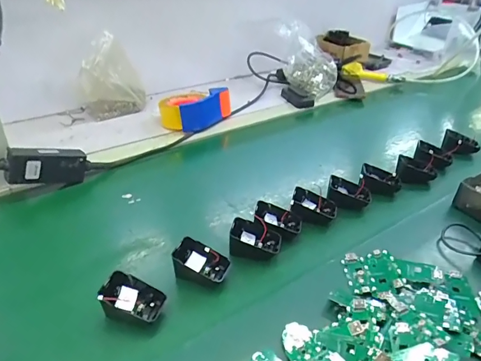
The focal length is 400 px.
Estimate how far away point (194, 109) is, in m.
0.836
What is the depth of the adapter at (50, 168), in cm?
63.3
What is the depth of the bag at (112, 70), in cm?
88.0
